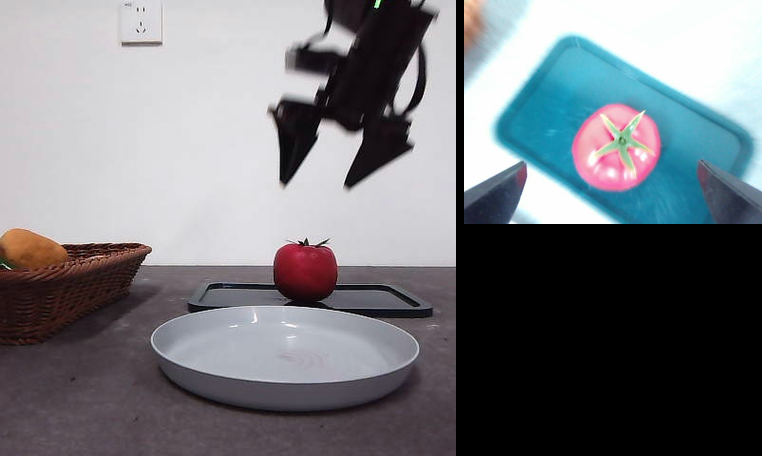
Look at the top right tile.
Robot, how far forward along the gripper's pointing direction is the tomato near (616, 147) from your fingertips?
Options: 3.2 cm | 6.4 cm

6.4 cm

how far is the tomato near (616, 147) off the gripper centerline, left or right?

Right: 0.3 cm

